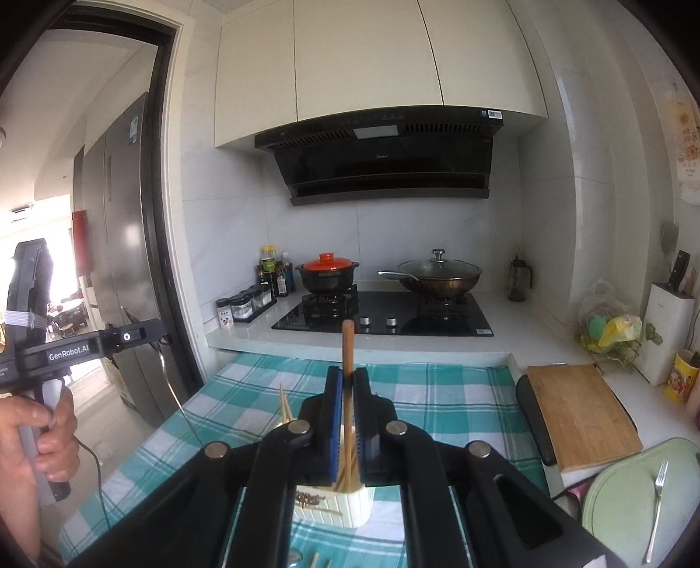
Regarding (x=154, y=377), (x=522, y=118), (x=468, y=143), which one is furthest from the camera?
(x=154, y=377)

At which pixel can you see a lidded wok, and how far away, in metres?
(440, 275), 0.829 metres

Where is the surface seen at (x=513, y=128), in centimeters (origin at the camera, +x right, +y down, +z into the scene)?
(65.8, -68.4, 73.2)

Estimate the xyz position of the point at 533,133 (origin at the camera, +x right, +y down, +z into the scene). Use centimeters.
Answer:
(71.7, -64.4, 68.1)

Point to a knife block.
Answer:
(667, 323)

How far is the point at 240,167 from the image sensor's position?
105.5 cm

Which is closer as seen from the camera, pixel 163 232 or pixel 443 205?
pixel 163 232

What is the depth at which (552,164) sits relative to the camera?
613mm

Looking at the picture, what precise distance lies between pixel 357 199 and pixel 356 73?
599 mm

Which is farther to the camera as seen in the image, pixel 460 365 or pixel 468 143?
pixel 468 143

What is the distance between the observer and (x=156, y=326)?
186 millimetres

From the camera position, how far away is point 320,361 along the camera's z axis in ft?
2.627

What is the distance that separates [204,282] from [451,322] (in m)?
0.892

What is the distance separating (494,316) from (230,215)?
3.684 ft

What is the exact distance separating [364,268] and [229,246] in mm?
628

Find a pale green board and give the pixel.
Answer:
[621, 501]

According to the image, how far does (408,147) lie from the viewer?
88.2cm

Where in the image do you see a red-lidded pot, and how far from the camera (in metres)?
[326, 273], 0.964 metres

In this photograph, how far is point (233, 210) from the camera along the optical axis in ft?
3.438

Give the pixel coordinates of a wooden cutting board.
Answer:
(581, 414)

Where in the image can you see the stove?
(384, 316)

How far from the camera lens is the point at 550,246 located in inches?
29.03

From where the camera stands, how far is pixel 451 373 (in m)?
0.672
